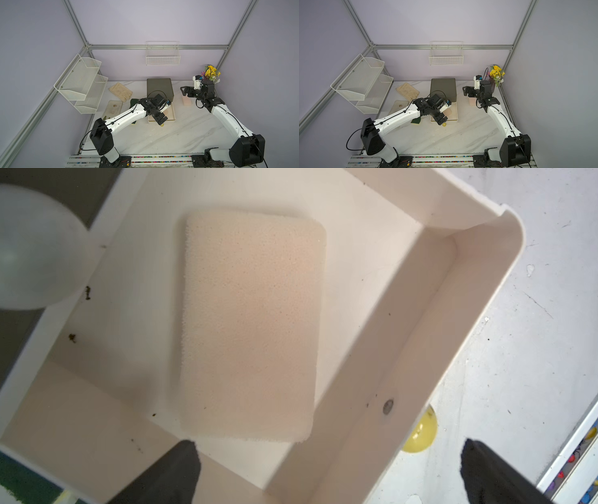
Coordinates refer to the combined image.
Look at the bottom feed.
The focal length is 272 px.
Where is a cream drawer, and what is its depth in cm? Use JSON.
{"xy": [474, 265], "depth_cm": 13.8}
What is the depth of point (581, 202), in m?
0.234
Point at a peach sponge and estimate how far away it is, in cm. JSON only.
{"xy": [250, 323], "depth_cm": 14.2}
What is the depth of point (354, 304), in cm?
16.8
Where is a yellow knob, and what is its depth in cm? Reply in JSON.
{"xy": [420, 436], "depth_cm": 14.1}
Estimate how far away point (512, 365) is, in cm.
24.1
